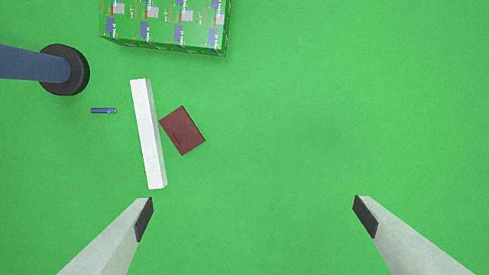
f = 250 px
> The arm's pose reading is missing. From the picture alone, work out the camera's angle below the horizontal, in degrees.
82°
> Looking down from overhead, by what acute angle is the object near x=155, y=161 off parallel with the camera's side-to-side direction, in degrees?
83°
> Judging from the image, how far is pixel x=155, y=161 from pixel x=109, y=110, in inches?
4.9 in
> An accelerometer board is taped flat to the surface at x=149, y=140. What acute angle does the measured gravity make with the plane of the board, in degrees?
90°
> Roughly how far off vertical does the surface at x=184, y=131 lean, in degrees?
90°
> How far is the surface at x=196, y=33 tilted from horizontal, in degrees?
0°
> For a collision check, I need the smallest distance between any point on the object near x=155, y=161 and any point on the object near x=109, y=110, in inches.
1.7 in
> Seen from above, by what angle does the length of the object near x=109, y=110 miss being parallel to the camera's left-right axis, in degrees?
0°
